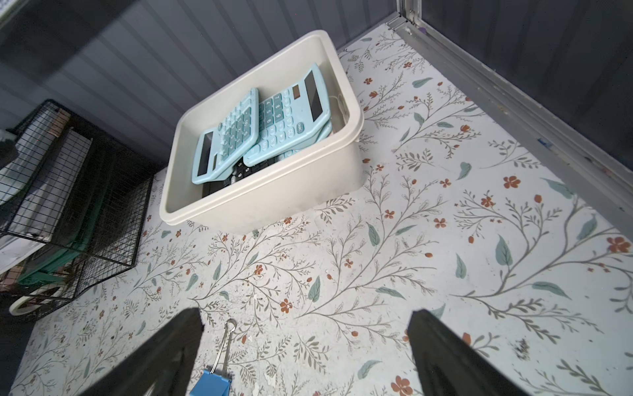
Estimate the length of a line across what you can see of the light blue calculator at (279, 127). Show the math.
True size ≈ 14.1 cm
Edge pixels: (244, 154), (327, 93)
Size in pixels = √((327 - 244)² + (154 - 93)²) = 103 px
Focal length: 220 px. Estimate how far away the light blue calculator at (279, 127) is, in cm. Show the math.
Distance = focal length × true size / size in pixels = 220 × 14.1 / 103 = 30.1 cm
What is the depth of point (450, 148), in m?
0.325
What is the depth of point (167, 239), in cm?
50.9
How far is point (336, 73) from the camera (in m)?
0.276
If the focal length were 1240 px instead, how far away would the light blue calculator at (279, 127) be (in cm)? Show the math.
Distance = focal length × true size / size in pixels = 1240 × 14.1 / 103 = 169.7 cm
